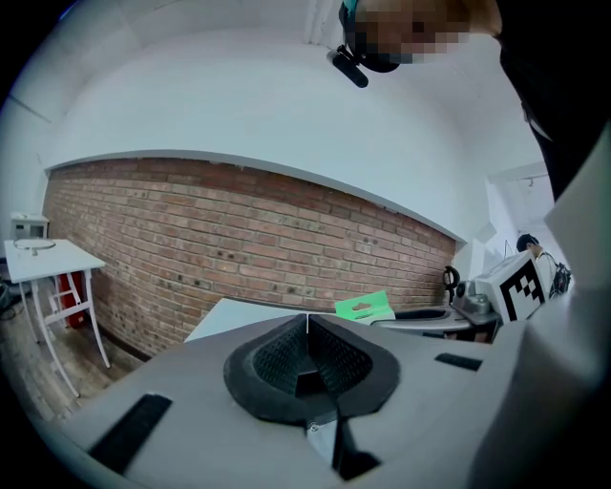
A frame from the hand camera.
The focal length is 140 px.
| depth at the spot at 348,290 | 0.793m |
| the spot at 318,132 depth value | 0.594m |
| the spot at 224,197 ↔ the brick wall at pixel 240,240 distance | 0.232m |
